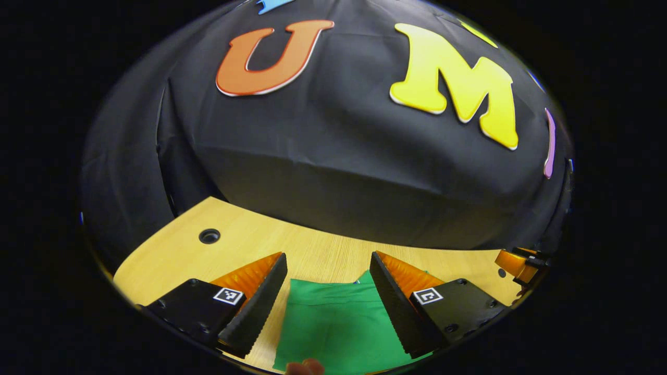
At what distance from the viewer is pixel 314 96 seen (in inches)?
10.54

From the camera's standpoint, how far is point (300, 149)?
0.998 feet

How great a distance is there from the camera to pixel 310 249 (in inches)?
12.73

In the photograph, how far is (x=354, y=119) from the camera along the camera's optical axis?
27.0 centimetres

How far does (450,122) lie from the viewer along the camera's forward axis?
231mm

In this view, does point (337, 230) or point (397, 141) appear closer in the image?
point (397, 141)

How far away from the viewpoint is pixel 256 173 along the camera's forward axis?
34.4 centimetres

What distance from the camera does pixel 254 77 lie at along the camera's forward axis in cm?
26.2

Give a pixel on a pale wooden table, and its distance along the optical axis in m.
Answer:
[323, 252], 0.318 m

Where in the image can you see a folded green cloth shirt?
[333, 328]

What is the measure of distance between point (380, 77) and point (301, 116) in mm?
175

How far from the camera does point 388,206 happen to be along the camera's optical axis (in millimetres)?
318

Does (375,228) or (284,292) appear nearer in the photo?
(284,292)

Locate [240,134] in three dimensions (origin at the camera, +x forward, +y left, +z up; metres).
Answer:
(0.310, 0.202, 0.141)

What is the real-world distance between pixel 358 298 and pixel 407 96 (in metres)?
0.409

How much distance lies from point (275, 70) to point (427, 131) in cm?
33.9

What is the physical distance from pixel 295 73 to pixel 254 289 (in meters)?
0.383

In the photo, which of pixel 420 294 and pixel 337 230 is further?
pixel 337 230

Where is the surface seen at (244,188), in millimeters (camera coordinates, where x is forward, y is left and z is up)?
(374, 218, 4)
